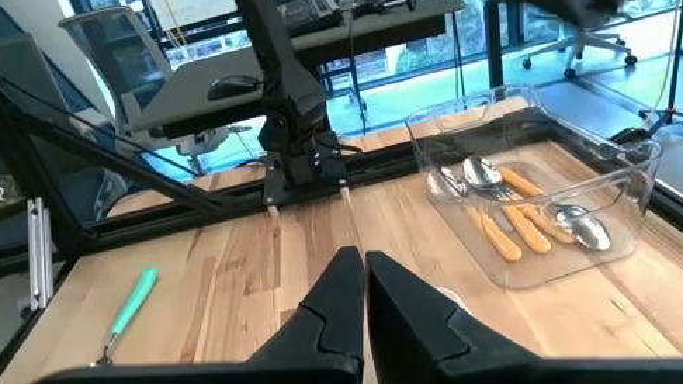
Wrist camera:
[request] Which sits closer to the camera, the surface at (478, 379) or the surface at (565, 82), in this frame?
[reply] surface at (478, 379)
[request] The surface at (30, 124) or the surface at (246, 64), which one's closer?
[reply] surface at (30, 124)
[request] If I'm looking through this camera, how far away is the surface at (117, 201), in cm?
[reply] 81.2
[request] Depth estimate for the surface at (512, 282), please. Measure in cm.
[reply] 44.1
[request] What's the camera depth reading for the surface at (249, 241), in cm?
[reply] 61.3
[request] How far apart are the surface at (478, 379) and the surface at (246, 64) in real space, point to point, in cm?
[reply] 134.6
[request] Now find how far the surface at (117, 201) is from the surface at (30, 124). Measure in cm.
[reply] 25.8
